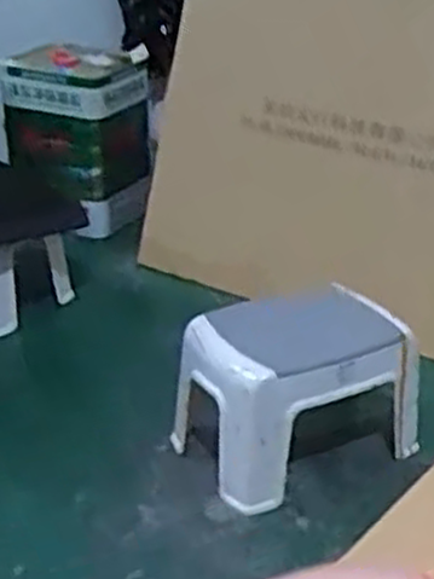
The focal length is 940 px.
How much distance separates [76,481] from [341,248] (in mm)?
721

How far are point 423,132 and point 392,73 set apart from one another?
0.115 meters

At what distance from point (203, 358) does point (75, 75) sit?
743 mm

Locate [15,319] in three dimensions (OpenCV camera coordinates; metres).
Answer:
(-0.327, 0.052, 1.573)

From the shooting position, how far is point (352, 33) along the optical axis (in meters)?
1.573

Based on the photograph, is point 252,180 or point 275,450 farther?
point 252,180

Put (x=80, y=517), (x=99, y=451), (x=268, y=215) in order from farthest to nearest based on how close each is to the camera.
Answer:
(x=268, y=215)
(x=99, y=451)
(x=80, y=517)

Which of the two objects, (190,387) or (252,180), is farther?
(252,180)

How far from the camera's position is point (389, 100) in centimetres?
161.6

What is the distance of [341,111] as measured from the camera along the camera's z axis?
66.10 inches

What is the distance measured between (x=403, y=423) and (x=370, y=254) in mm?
427

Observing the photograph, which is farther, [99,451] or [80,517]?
[99,451]

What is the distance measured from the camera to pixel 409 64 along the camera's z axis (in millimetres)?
1548

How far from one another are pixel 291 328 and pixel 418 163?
0.482 meters

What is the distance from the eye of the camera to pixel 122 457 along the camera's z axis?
1.314 metres

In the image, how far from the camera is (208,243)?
5.957 ft

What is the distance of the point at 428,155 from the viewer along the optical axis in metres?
1.577

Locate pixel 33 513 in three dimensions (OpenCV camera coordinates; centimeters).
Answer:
(-23.1, 28.1, 118.5)

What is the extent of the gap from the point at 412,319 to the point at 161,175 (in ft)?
1.783

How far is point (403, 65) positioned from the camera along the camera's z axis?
1557 mm

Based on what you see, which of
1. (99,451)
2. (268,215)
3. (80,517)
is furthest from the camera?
(268,215)

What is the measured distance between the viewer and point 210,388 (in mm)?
1237

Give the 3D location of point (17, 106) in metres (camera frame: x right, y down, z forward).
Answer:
(-0.359, -0.327, 1.800)
